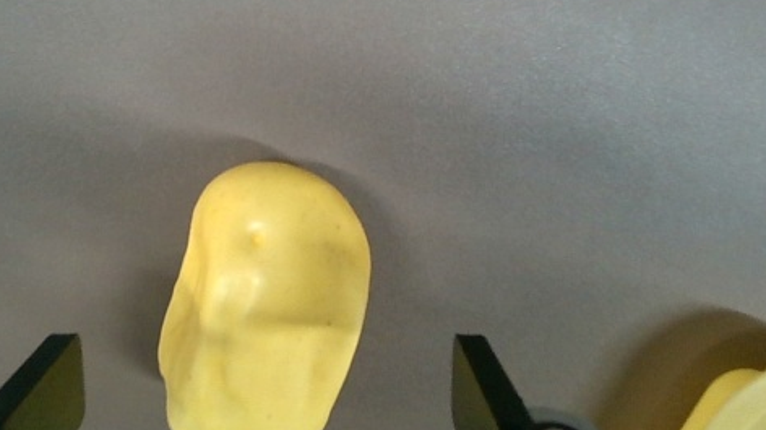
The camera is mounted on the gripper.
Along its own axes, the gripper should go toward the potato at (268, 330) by 0.0 in left and 0.2 in up.
